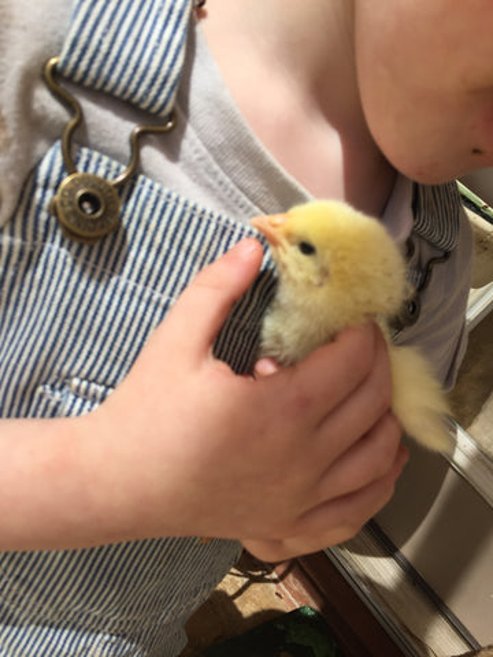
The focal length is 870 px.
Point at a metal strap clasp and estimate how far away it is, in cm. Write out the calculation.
Position in the image: (86, 189)
Opposite edges: (59, 58), (93, 242)
Size in the image = sqrt((93 - 59)^2 + (242 - 58)^2) = 187 px
Real size: about 5.2 cm
Depth = focal length * real size / size in the image = 870 * 5.2 / 187 = 24.2 cm
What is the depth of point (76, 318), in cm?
25.3
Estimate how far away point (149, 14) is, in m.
0.244
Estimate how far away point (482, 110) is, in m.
0.258
